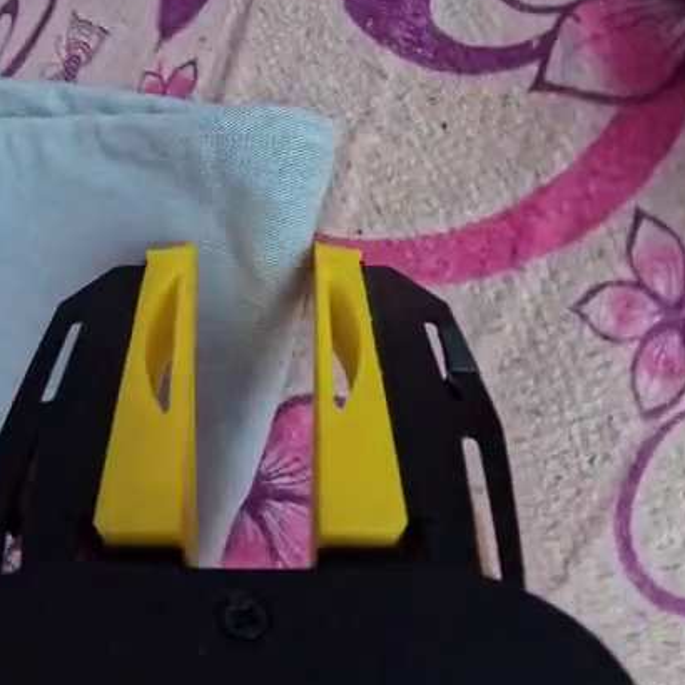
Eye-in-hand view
From the viewpoint of this photo, the spot at (398, 241) is 6.3 in away.
In this photo, of the spot at (151, 55) and the spot at (431, 64), the more distant one is the spot at (151, 55).
The depth at the spot at (259, 558) is 7.7 in.
Seen from the camera, of the spot at (565, 512) and the spot at (122, 44) the further one is the spot at (122, 44).
The depth of the spot at (448, 507) is 2.8 in.
